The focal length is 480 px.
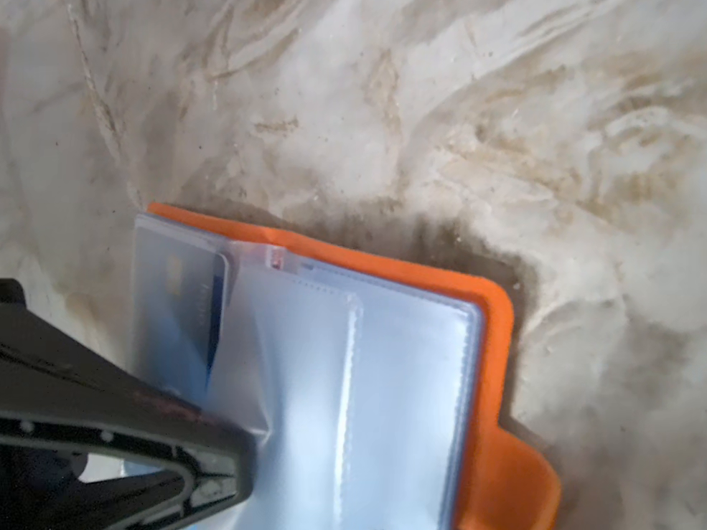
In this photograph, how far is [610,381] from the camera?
0.090 metres

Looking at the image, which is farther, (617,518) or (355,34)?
(355,34)

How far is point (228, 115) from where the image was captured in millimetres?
164

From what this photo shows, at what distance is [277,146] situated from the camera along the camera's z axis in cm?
15.0

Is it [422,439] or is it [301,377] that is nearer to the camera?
[422,439]

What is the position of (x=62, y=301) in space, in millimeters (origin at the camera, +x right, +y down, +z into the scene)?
(-132, 17, 244)

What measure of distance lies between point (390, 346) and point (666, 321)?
5.4 centimetres

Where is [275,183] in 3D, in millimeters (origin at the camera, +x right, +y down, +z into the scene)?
(-22, -23, 150)

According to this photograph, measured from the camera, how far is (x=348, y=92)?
0.433 ft

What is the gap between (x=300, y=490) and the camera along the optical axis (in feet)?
0.385

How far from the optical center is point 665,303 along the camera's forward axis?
84 mm

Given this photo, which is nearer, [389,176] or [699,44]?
[699,44]

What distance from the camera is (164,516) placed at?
125 millimetres

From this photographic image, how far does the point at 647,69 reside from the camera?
0.280 ft

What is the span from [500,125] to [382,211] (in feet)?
0.119

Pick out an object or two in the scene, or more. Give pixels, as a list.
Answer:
- blue credit card (184, 306)

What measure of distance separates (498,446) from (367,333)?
35mm
